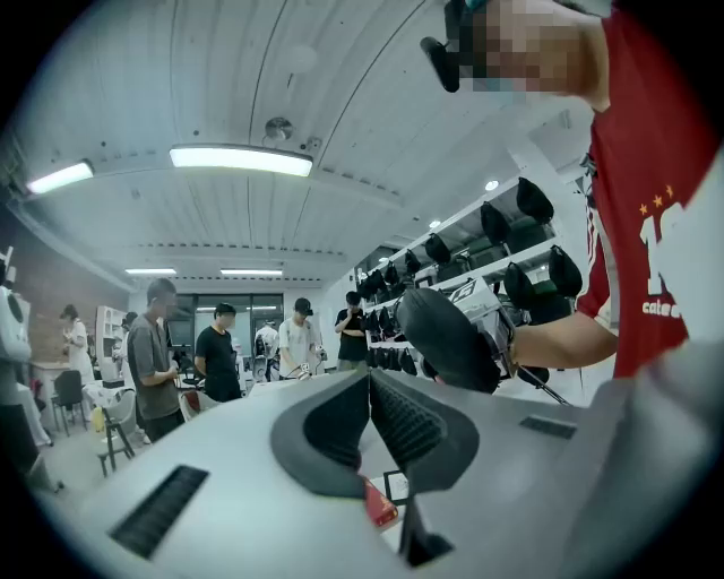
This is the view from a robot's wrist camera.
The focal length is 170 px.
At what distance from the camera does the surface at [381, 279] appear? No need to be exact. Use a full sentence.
The distance between the lens and the surface at [381, 279] is 1.8 meters.
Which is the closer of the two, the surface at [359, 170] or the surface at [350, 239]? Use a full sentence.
When the surface at [359, 170] and the surface at [350, 239] are compared by distance to the camera, the closer is the surface at [359, 170].
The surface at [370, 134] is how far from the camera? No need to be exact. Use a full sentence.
Along the camera's viewing axis, the surface at [370, 134] is 1.3 meters out.
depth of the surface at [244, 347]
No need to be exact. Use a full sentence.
From the lens, the surface at [244, 347] is about 3.8 meters away.
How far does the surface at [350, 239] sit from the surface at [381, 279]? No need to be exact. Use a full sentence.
The distance from the surface at [381, 279] to the surface at [350, 239] is 1.7 meters.
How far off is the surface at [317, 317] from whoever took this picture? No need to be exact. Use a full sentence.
The surface at [317, 317] sits 4.7 meters from the camera.
